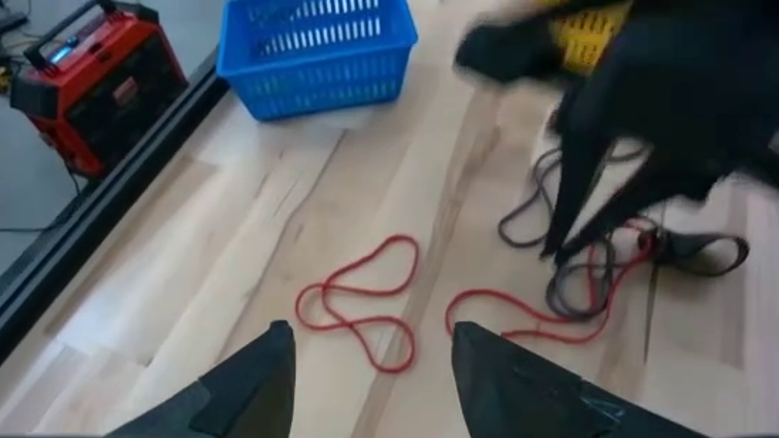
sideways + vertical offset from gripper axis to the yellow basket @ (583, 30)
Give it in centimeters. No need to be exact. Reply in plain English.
Aligning the claw with the yellow basket @ (583, 30) in the tool frame takes 18 centimeters to the right and 10 centimeters up.

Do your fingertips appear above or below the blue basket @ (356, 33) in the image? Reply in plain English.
In the image, the fingertips are below the blue basket @ (356, 33).

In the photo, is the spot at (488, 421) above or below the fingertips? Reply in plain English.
The spot at (488, 421) appears below the fingertips in the photo.

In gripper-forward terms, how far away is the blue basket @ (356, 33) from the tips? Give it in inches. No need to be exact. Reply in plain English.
The along-axis distance from the fingertips to the blue basket @ (356, 33) works out to 15 inches.

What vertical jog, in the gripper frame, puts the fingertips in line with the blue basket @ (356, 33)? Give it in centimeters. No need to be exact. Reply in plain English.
For the arm to point straight at the blue basket @ (356, 33), its up/down shift in the end effector's frame is 11 centimeters up.

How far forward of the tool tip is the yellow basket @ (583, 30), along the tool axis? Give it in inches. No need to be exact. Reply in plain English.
Along the gripper's pointing direction, the yellow basket @ (583, 30) lies ahead of the fingertips by 12 inches.

